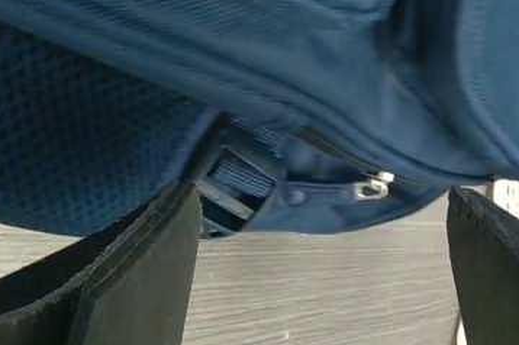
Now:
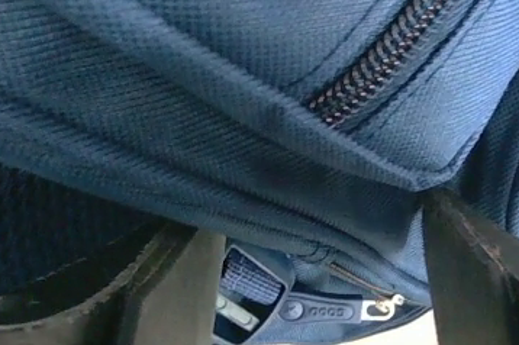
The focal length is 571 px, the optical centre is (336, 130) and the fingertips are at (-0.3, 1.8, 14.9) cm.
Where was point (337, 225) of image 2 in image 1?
[298, 85]
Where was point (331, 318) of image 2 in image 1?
[329, 200]
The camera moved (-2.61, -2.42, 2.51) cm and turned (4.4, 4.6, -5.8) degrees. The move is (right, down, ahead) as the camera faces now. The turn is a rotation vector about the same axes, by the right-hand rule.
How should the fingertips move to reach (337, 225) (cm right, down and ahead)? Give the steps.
Same point in image 1: (298, 85)
Lens distortion: small
Corrected for the turn = (298, 85) rotated by (-4.4, -4.6, 5.8) degrees = (254, 123)
Shift in y = 123 - 225 = -102 px
Pixels from centre = 123 - 130 = -7 px
Depth = (focal length * move down - pixels from centre * move ahead) / shift = (571 * (-2.42) - (-7) * 2.51) / (-102) = (-1381.82 - (-17.57)) / (-102) = -1364.25 / (-102) = 13.4 cm
Right of the camera = (x - centre x) * depth / focal length = (337 - 336) * 13.4 / 571 = 0.0 cm
Down from the camera = (y - centre y) * depth / focal length = (225 - 130) * 13.4 / 571 = 2.2 cm
Offset = (right, down, depth) - fingertips = (0.0, 2.2, 13.4) - (-0.3, 1.8, 14.9) = (0.3, 0.4, -1.5) cm
If I closed now, would that point be between the fingertips? maybe
